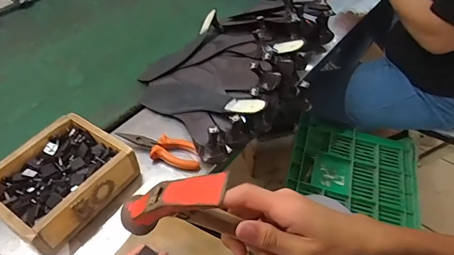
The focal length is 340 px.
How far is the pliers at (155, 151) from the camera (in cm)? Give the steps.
Opposite edges: (115, 133), (195, 153)
Physical size parallel to the image plane ≈ 14.2 cm
Size in pixels = sqrt((195 - 115)^2 + (153 - 133)^2) = 82 px
Depth = focal length * physical size / size in pixels = 340 * 14.2 / 82 = 58.9 cm
